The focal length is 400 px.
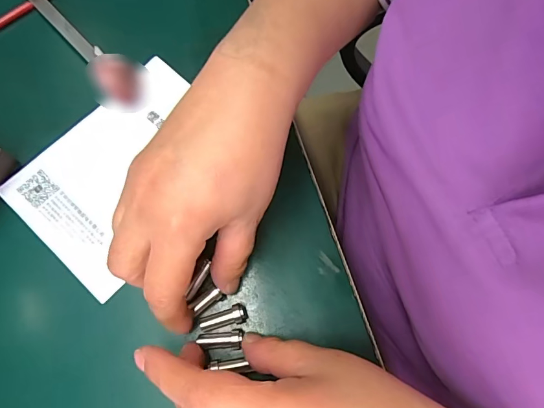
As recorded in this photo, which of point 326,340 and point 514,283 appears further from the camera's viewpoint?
point 326,340

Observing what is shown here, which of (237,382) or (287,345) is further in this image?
(287,345)

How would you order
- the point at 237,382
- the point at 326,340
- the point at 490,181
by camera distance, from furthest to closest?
the point at 326,340 → the point at 490,181 → the point at 237,382

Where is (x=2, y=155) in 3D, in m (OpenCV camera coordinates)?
(-0.168, -0.030, 0.256)

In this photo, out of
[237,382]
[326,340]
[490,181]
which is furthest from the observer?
[326,340]

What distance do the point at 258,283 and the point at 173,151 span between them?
101mm

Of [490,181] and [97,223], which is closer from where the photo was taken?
[490,181]

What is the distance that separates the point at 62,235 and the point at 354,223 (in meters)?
0.246

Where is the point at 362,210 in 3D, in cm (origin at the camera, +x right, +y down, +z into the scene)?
(8.3, 0.6, 36.6)

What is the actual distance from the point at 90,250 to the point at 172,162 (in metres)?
0.108

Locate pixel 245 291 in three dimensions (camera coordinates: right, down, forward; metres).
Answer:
(-0.016, 0.054, 0.246)

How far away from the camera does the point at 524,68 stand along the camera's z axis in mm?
183

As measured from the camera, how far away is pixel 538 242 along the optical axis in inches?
6.84

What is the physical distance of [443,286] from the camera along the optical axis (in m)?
0.203

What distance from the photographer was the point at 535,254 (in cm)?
17.5

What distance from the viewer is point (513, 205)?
17.9 centimetres

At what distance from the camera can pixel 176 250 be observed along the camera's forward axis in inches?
7.28

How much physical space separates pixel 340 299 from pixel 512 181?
0.376ft

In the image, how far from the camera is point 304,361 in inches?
7.77

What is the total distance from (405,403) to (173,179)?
141mm

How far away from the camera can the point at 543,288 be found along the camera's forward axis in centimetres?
16.9

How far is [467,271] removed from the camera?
0.190 meters

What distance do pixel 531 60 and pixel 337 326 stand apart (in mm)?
171
